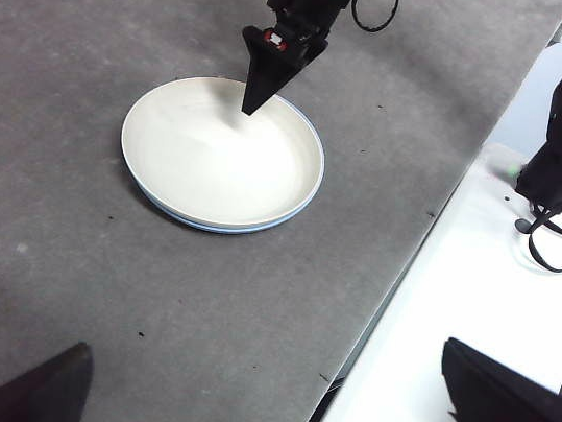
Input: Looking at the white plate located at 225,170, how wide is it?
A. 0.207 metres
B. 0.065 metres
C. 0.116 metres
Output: A. 0.207 metres
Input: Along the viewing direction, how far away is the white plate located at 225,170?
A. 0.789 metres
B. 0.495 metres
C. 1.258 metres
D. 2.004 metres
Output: B. 0.495 metres
